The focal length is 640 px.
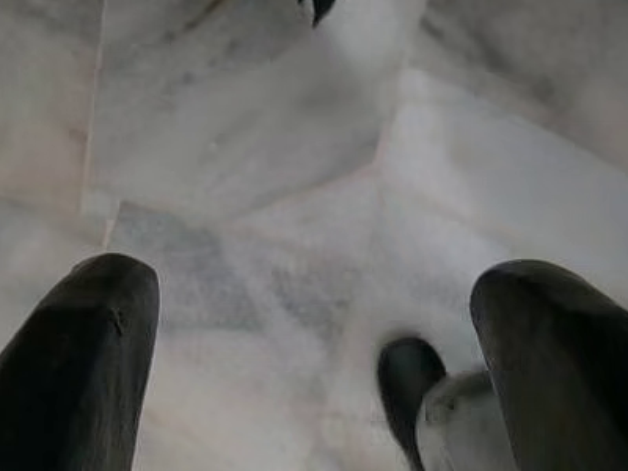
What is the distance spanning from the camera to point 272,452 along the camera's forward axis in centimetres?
64.1

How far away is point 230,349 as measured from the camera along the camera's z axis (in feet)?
2.117

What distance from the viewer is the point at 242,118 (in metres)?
0.654

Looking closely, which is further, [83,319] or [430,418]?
[430,418]

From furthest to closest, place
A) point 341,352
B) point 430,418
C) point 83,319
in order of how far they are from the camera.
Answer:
point 341,352, point 430,418, point 83,319

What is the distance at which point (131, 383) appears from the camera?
8.0cm

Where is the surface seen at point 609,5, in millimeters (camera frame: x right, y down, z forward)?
(294, -229, 649)

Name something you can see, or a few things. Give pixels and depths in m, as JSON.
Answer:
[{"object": "floor", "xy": [240, 151], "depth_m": 0.652}]

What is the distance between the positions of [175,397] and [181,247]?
6.14 inches

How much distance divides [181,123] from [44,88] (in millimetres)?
155

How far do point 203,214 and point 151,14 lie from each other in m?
0.219

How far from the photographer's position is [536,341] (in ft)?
0.268

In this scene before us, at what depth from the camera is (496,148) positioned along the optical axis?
2.118 feet

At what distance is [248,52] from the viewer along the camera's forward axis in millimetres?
656

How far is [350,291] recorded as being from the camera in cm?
64.4

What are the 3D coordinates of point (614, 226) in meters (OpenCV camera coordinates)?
(0.295, -0.008, 0.641)

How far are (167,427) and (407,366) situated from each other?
9.98 inches

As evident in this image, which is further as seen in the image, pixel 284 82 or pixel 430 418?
pixel 284 82
